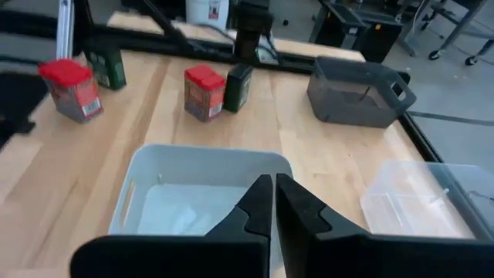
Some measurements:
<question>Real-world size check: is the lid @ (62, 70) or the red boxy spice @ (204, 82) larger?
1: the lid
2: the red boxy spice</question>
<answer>2: the red boxy spice</answer>
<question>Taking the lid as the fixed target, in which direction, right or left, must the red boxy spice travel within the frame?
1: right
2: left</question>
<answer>2: left</answer>
